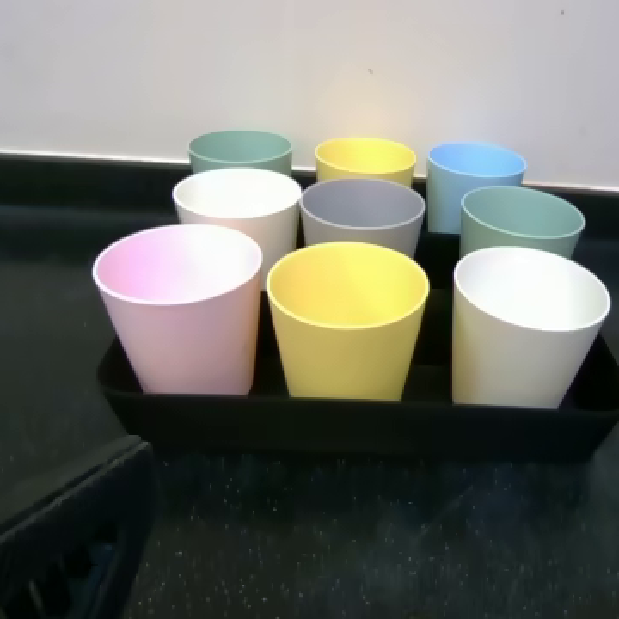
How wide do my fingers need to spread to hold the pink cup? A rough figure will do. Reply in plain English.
The width across the pink cup works out to 7 cm.
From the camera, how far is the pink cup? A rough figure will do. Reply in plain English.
The pink cup has a depth from the camera of 24 cm.
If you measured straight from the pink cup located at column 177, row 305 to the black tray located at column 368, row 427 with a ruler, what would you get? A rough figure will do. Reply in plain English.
The estimated distance from the black tray to the pink cup is 11 cm.
